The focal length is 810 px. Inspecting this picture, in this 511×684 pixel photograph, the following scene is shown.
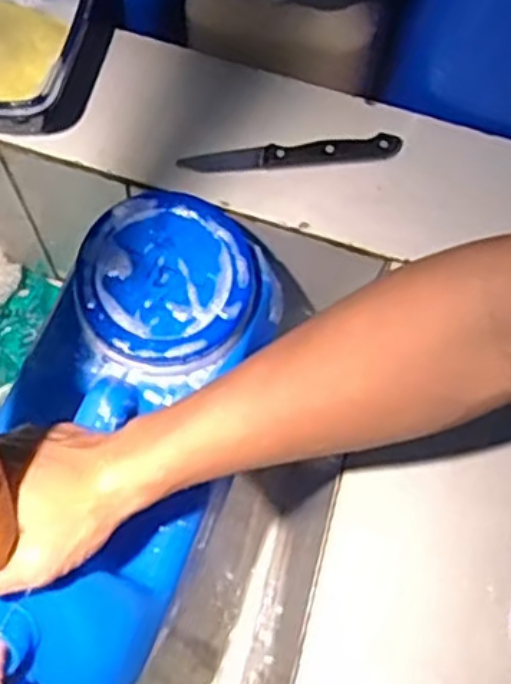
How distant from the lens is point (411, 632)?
1.876 ft

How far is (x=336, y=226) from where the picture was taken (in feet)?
2.136

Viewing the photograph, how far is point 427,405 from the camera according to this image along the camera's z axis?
42.1 centimetres

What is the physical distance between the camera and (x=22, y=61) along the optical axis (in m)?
0.618

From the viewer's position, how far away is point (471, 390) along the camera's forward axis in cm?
41.2

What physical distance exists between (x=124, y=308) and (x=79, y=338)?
0.053m

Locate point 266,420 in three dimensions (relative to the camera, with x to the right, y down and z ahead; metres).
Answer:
(0.005, 0.038, 0.440)

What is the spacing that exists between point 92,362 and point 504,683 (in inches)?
13.09

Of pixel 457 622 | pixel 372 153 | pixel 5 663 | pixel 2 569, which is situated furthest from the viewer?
pixel 372 153

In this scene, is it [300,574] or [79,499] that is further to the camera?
[300,574]

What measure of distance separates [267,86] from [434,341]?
0.365 meters

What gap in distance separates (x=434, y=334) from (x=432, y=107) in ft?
1.145

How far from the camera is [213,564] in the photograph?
0.928m

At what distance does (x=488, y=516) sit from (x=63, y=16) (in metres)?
0.498

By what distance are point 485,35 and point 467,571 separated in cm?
37.6

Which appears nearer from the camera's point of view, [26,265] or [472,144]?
[472,144]

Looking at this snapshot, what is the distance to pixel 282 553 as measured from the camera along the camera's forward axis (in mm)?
916

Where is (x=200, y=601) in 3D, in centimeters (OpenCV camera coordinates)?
(-6.2, 26.8, 92.4)

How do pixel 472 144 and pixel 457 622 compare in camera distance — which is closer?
pixel 457 622

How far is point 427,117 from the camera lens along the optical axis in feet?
2.226

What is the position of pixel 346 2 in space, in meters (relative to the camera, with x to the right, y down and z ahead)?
(0.076, -0.278, 0.636)

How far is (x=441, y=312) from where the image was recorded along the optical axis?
403 millimetres

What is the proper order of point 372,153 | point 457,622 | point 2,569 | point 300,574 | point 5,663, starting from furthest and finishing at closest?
point 300,574 → point 372,153 → point 457,622 → point 5,663 → point 2,569
